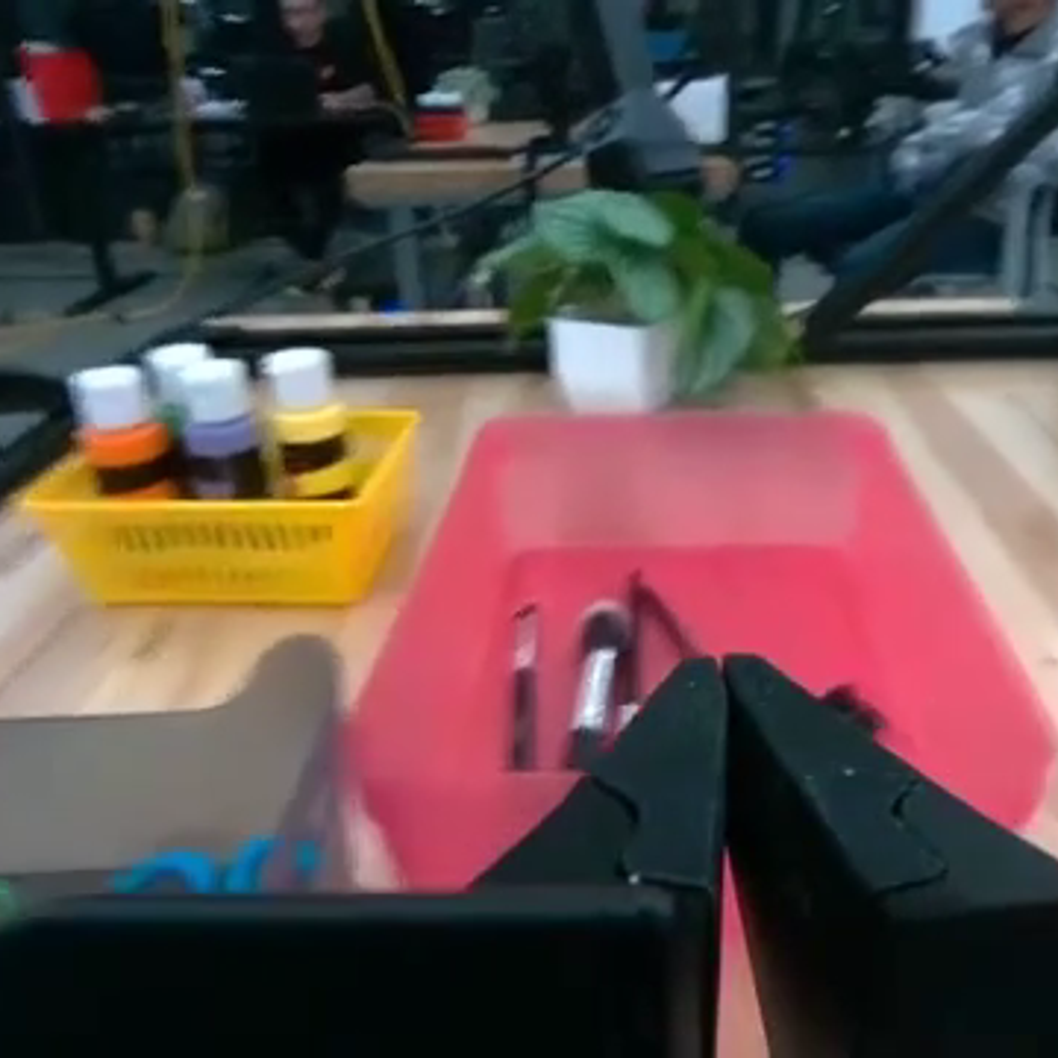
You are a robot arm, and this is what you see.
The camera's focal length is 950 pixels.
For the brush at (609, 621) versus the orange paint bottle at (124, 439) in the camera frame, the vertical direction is down.
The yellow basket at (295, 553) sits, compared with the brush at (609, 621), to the left in the photo.
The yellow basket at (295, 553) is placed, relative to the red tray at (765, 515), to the left in this shot.
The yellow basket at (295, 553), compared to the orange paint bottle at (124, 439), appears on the right side in the image.
